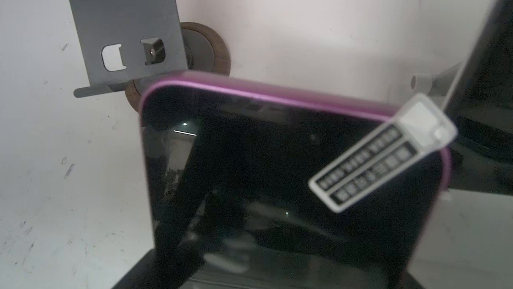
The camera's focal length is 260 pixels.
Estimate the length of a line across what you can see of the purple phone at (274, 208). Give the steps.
Actual size: about 7.2 cm
Edge pixels: (151, 208), (430, 208)
Size in the image = 430 - 151 = 279 px
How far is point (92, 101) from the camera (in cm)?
22.8
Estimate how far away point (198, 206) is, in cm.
7.1
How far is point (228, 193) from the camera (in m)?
0.068
